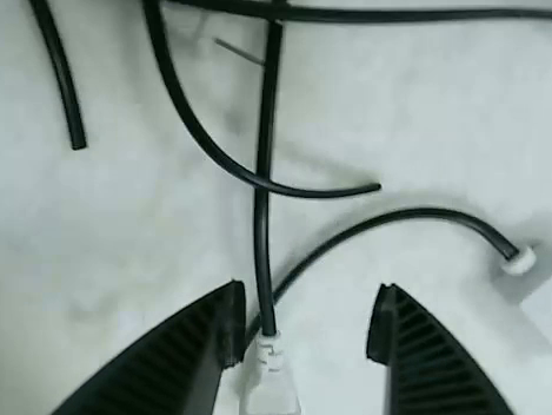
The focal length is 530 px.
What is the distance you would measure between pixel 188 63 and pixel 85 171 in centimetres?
5.0

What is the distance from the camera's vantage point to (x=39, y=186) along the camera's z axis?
177 mm

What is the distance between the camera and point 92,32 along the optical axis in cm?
16.2

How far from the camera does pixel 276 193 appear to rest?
168 millimetres

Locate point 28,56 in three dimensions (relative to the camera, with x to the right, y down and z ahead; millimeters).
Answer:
(-75, -46, 164)

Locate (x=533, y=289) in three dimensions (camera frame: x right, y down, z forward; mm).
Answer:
(88, 28, 180)

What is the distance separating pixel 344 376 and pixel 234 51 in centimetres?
12.6

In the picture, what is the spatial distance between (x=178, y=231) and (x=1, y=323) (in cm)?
7.4

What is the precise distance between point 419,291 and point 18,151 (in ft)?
0.478

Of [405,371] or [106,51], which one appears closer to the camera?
[405,371]

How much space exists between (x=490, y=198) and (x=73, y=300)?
0.151 m

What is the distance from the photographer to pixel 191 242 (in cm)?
18.5

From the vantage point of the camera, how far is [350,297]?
0.194 metres

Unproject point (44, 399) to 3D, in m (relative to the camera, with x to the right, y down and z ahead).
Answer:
(-0.089, 0.074, 0.202)

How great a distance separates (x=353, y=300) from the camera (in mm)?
194

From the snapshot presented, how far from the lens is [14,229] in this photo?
18.1cm

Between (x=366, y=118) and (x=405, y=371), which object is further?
(x=366, y=118)

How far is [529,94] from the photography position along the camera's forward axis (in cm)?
17.2

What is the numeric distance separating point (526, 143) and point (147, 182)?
12.6cm

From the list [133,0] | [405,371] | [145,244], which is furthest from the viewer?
[145,244]

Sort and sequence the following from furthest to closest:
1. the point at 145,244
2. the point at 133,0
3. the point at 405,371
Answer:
the point at 145,244 → the point at 133,0 → the point at 405,371

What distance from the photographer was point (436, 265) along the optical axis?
0.191 meters
